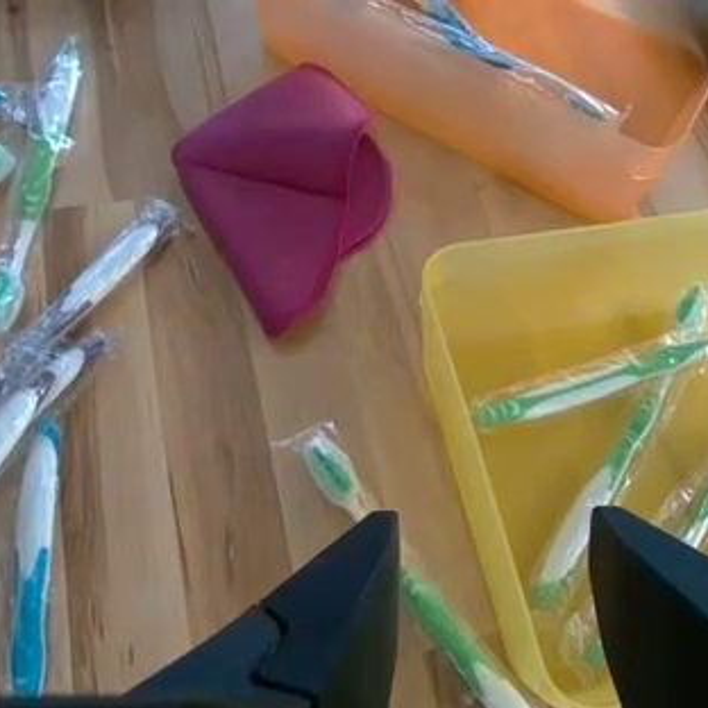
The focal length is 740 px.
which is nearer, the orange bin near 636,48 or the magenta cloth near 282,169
the magenta cloth
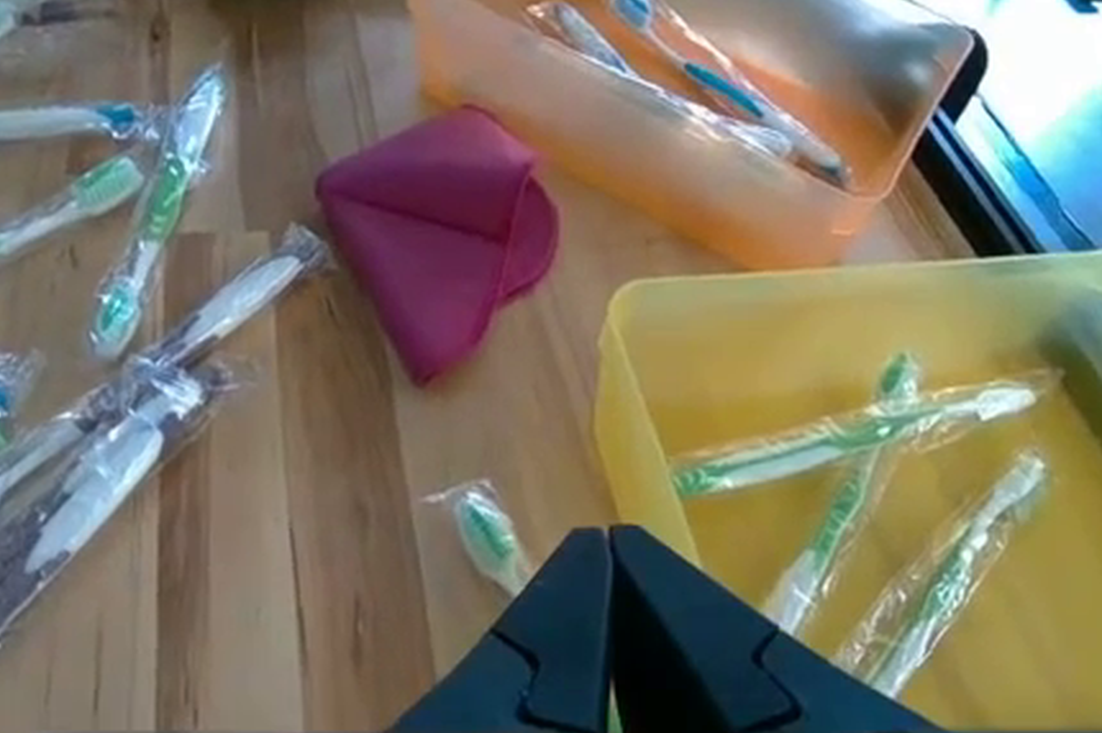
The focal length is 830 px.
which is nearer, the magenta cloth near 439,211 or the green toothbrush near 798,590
the green toothbrush
